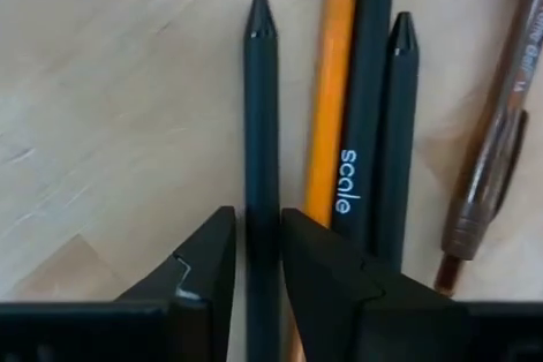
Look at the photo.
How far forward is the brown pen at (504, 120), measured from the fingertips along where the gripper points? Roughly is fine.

about 1 cm

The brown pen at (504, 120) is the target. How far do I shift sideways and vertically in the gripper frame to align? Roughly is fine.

right: 7 cm and up: 3 cm

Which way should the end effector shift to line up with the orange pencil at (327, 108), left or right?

right

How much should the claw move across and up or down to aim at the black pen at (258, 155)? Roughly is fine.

left: 0 cm and up: 2 cm

